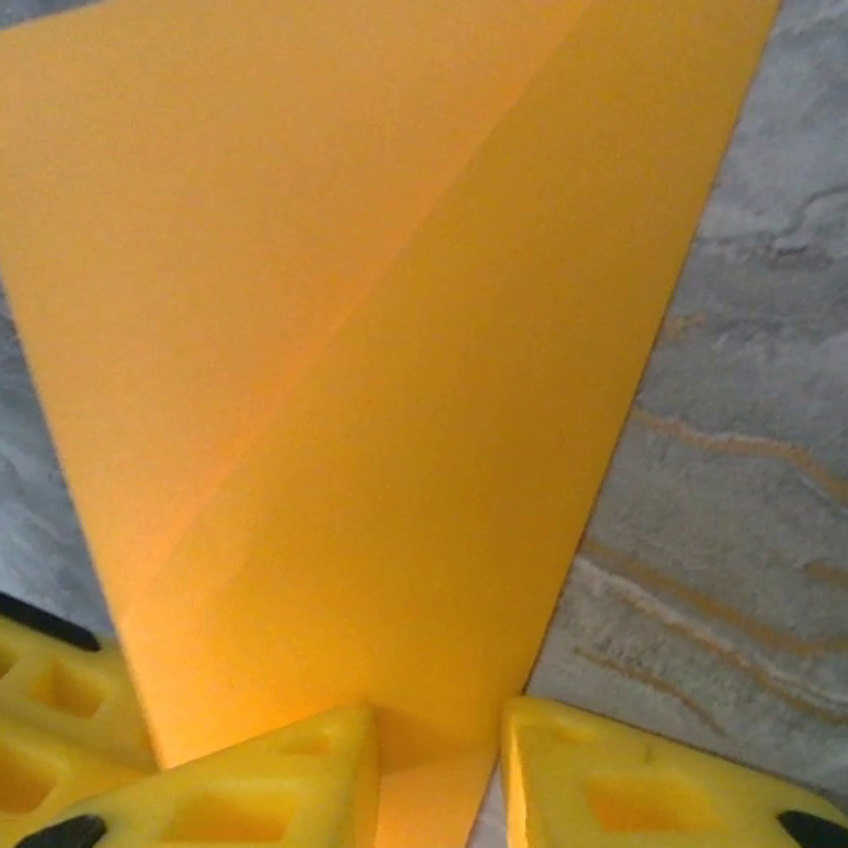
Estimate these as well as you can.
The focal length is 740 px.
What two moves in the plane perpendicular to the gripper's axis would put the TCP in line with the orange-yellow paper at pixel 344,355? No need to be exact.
Left: 11 mm; up: 46 mm

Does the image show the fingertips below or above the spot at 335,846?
Above

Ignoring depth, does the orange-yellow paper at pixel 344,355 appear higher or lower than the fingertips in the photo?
Higher

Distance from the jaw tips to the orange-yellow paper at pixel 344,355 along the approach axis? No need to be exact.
14 mm

